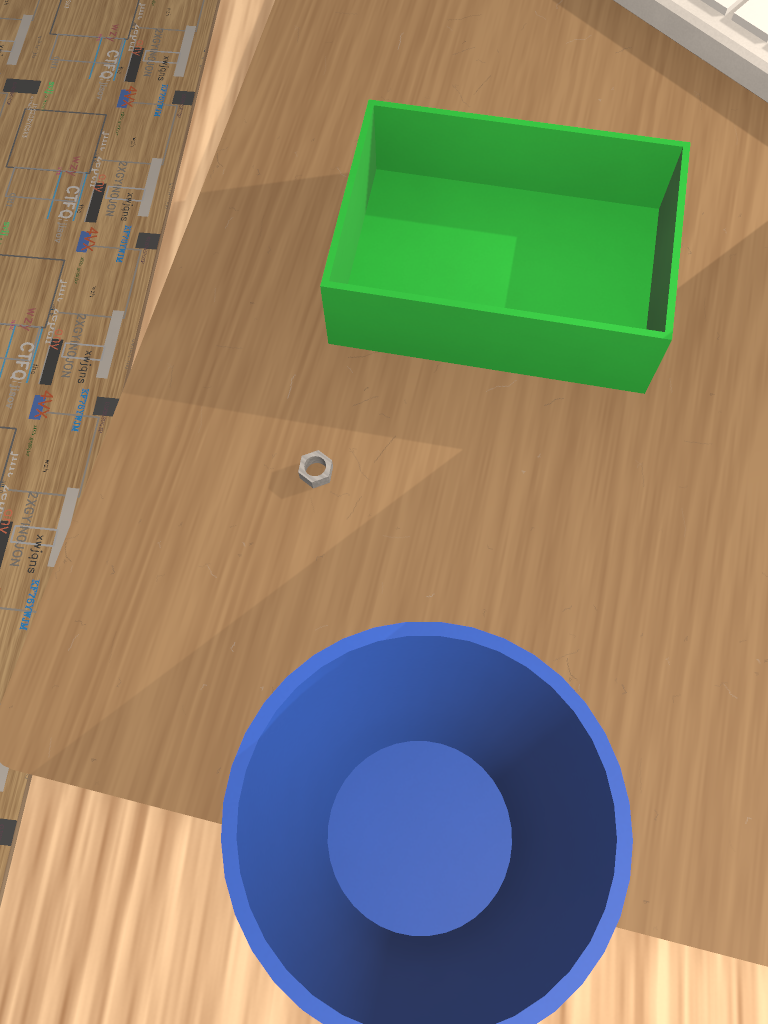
Input: Taking the cup at [426, 831] as the reference, how far behind it is the tray at [508, 245] in depth?
(A) 1.1 centimetres
(B) 6.9 centimetres
(C) 2.0 centimetres
(D) 3.8 centimetres
Output: (B) 6.9 centimetres
Input: Where along the depth axis is the nut at [312, 460], counting from the camera?
(A) 20.0 centimetres
(B) 28.8 centimetres
Output: (B) 28.8 centimetres
Input: What's the depth to pixel [415, 660]?
(A) 20.2 centimetres
(B) 12.5 centimetres
Output: (A) 20.2 centimetres
Input: Which object has the greater depth, pixel [766, 16] or pixel [485, 323]?
(A) pixel [485, 323]
(B) pixel [766, 16]
Output: (B) pixel [766, 16]
Input: Find the depth of pixel [210, 813].
(A) 77.0 centimetres
(B) 134.6 centimetres
(C) 25.2 centimetres
(D) 44.1 centimetres
Output: (C) 25.2 centimetres
